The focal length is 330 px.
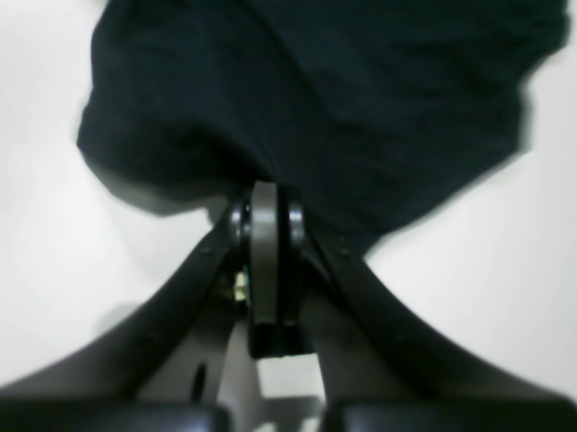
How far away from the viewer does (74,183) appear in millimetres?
160

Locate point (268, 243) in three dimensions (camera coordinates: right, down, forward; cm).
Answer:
(-0.6, 0.8, 9.1)

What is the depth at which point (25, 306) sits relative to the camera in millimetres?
151

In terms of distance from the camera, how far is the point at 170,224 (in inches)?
6.93

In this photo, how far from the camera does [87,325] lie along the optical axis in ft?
0.527

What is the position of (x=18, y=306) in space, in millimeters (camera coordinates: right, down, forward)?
(-129, 43, 149)

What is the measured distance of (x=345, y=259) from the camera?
0.081 m

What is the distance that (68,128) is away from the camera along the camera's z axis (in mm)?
159

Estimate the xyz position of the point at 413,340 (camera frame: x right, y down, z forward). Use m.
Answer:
(0.021, 0.021, 0.057)

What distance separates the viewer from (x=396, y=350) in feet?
0.178

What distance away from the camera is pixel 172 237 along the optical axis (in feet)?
0.581

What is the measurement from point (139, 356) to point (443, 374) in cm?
4.7

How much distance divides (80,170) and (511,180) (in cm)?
32.4

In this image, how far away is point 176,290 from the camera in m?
0.069
